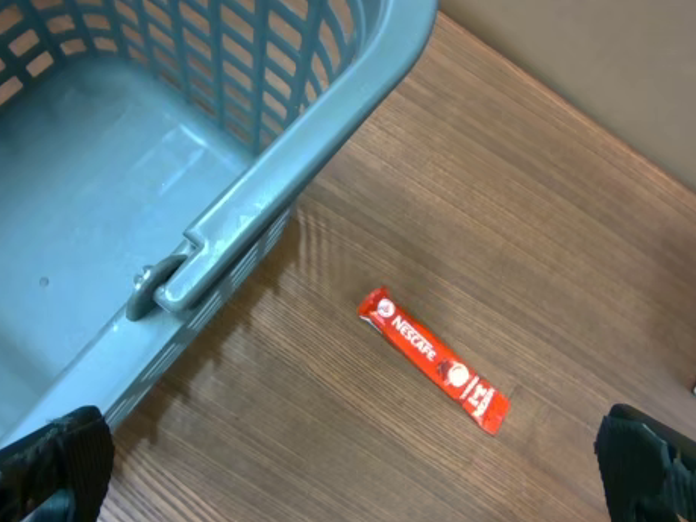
Work out how far the surface at (79, 79) is from the surface at (167, 114). -> Between the surface at (79, 79) and the surface at (167, 114), the distance is 7.6 cm.
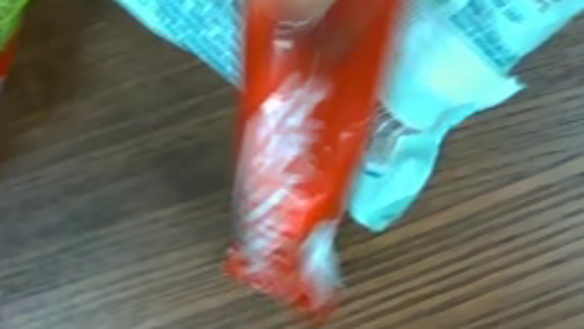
Work out how far the surface at (328, 125) is from the surface at (348, 302). -> Between the surface at (328, 125) and the surface at (348, 302), the distance is 10.1 cm.
